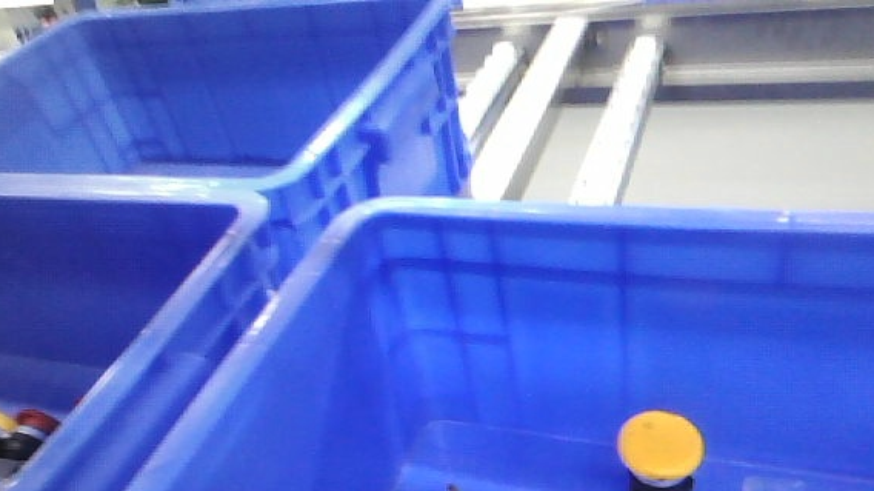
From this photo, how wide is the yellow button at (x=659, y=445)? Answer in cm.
3.8
